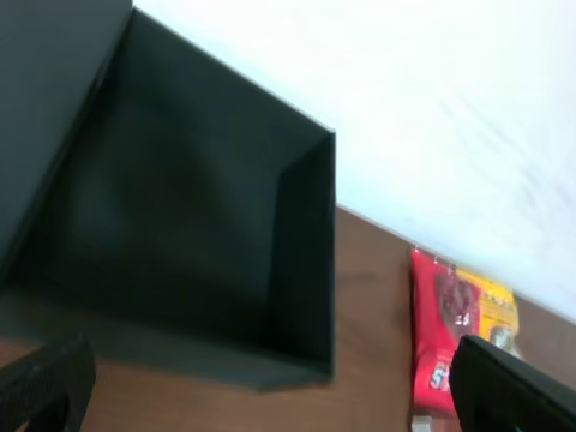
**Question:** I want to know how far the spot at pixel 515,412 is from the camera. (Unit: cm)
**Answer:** Somewhere near 7.2 centimeters.

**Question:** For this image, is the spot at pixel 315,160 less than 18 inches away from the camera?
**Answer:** yes

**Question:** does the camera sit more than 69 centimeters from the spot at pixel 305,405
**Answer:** no

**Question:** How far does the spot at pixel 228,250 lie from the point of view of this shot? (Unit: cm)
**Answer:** Approximately 31.6 centimeters.

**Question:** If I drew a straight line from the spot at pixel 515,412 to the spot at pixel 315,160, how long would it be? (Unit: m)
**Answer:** Best guess: 0.279 meters.

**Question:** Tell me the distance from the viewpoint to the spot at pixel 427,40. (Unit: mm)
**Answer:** I'd estimate 282 millimeters.

